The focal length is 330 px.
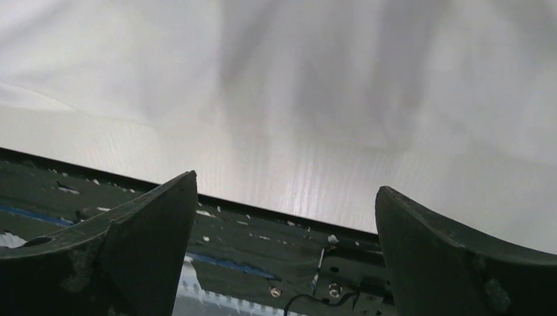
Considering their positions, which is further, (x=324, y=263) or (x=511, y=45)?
(x=324, y=263)

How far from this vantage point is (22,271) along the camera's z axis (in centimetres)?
5.5

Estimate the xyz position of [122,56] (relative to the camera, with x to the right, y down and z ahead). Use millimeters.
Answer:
(-87, -57, 183)

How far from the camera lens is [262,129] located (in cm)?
18.9

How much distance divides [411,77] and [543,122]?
66 millimetres

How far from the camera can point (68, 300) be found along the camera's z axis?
0.217 feet

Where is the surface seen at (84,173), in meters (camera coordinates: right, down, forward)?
(-0.149, 0.012, 0.252)

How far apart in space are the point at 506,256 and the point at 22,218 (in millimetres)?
375

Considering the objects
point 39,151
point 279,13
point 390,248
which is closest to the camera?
point 390,248

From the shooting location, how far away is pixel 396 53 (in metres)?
0.15

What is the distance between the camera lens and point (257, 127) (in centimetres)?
18.8

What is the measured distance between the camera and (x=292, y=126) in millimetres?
182

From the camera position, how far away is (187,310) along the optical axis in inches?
13.09

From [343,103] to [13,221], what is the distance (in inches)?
13.06

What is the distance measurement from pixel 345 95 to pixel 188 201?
0.09 metres

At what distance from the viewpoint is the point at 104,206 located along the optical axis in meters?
0.27

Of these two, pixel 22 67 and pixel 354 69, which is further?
pixel 22 67

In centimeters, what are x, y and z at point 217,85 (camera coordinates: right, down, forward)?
(-3.4, -4.0, 17.9)

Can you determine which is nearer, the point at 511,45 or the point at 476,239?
the point at 476,239

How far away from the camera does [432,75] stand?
0.485 feet

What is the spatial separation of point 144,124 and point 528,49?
0.679ft

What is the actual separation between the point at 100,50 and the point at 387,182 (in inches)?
7.11

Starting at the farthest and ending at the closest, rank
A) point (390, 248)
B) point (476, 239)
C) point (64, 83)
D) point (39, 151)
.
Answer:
point (39, 151), point (64, 83), point (390, 248), point (476, 239)
